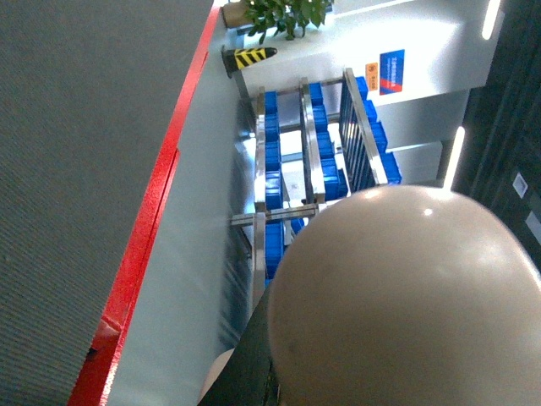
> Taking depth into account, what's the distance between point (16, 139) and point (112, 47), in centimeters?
15.2 cm
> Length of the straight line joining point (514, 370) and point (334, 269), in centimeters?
3.6 cm
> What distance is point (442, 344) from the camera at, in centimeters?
6.2 cm
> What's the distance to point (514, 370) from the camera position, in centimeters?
6.0 cm
